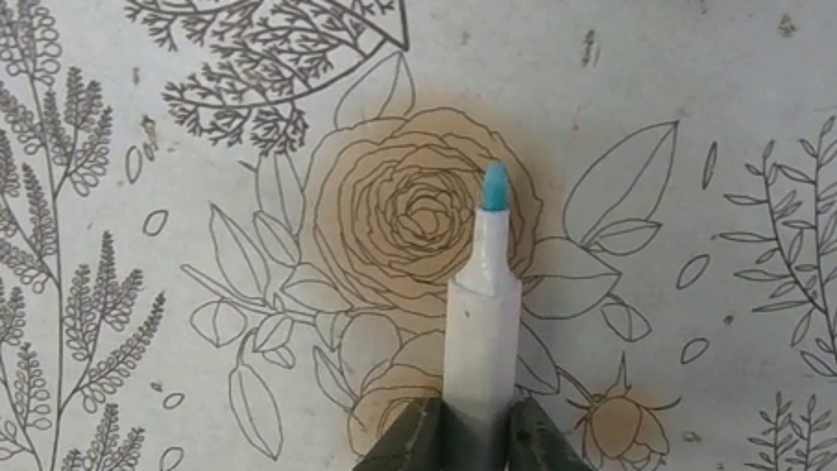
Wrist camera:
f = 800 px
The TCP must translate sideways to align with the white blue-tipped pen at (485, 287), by 0.002m right.
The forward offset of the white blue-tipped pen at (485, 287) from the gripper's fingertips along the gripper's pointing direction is 0.010m.
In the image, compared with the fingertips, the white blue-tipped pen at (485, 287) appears higher.
